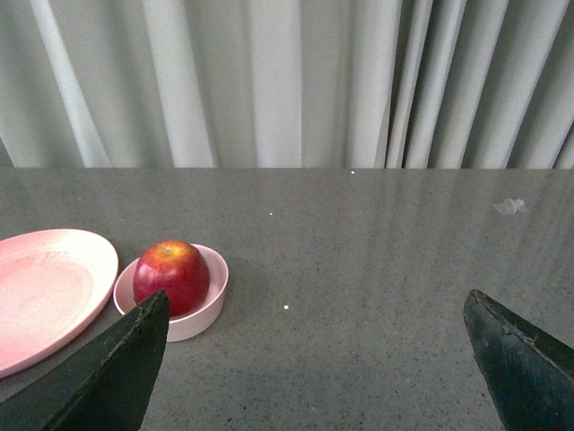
(1) Any idea how far the surface at (49,143) is from the surface at (29,183)?
Solution: roughly 112 mm
(2) The surface at (396,390) is how far from the camera?
Solution: roughly 325 mm
(3) quick q: the surface at (335,138) under 1000 mm from the cam?
Solution: yes
(4) Between the surface at (49,143) and the surface at (390,312), which is nearer the lens?
Solution: the surface at (390,312)
(5) What's the depth of the surface at (305,289) in this frame?
Solution: roughly 432 mm
